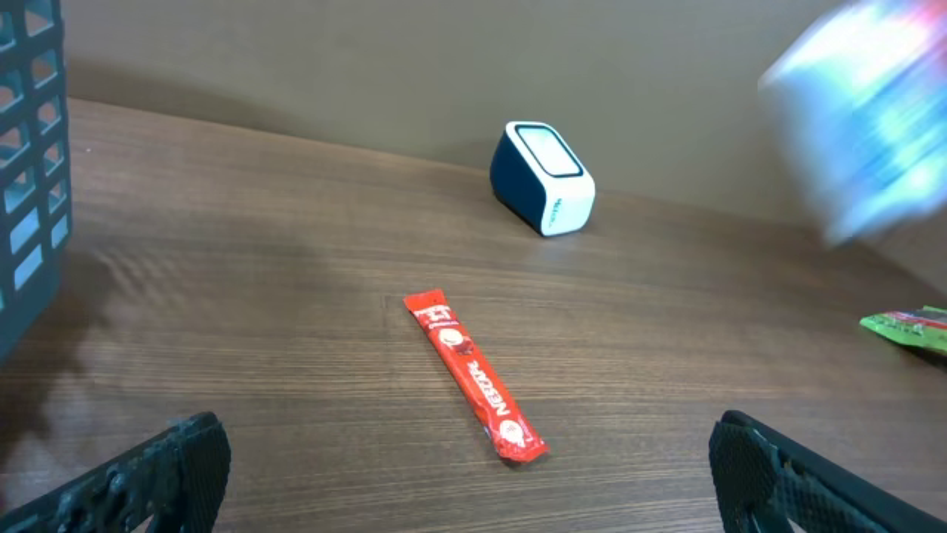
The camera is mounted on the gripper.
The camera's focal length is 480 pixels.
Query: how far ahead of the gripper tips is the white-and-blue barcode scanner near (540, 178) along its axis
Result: 43.5 centimeters
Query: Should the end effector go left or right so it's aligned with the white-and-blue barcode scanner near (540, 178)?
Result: right
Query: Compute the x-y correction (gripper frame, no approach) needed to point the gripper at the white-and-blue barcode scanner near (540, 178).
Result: right by 7.3 centimeters, down by 6.8 centimeters
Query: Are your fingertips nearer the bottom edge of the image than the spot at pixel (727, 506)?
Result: no
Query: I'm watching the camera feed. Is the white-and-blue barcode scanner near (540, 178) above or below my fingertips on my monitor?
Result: above
